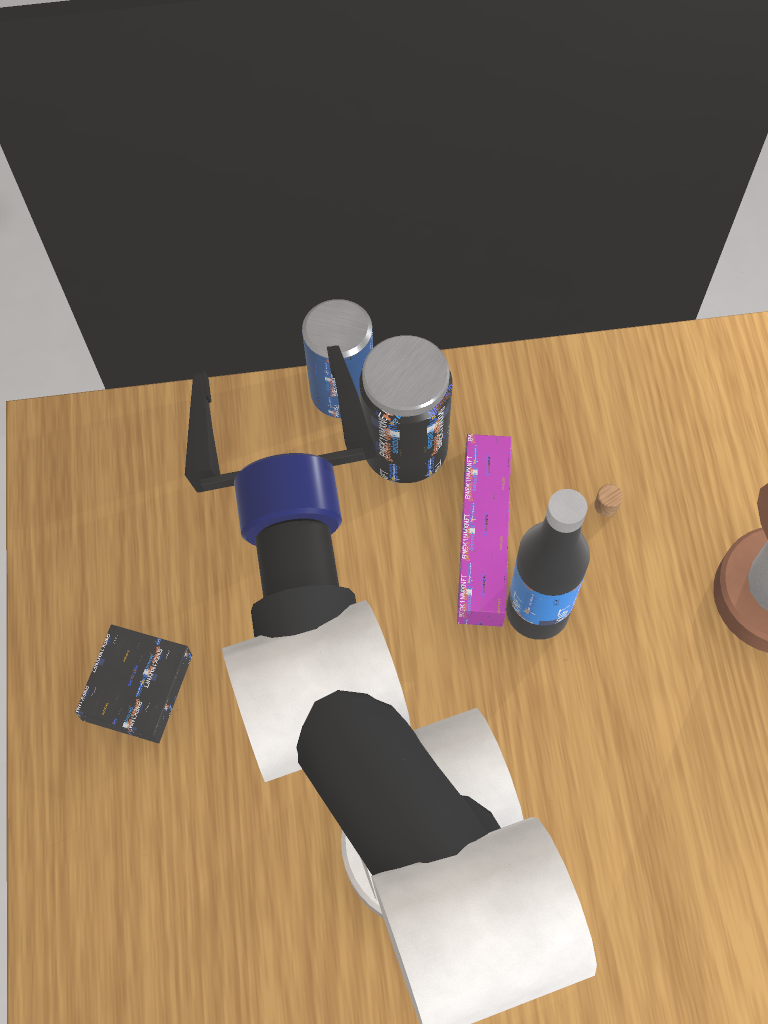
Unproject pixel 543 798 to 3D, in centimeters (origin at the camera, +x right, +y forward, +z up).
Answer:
(14.1, 109.0, -25.3)

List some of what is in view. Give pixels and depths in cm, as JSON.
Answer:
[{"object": "box", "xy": [134, 683], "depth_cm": 110.8}, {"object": "cylinder", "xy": [608, 500], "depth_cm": 118.2}]

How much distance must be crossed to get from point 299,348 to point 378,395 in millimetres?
829

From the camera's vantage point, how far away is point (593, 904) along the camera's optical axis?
1.05m

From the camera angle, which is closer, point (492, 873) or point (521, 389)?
point (492, 873)

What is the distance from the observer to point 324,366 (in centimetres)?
116.2

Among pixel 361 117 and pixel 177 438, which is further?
pixel 361 117

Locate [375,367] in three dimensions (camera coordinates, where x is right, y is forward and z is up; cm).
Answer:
(-0.8, 110.5, 13.0)

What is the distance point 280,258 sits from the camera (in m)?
1.69

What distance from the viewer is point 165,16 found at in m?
1.29

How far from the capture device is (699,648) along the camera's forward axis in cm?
114.6

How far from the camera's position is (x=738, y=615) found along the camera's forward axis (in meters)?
1.12

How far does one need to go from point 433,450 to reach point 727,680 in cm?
34.5

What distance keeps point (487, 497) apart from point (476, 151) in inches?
22.64

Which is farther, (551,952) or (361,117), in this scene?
(361,117)

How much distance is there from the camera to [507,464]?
1185mm

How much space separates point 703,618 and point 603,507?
0.460ft

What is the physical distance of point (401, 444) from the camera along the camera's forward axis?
1140 mm
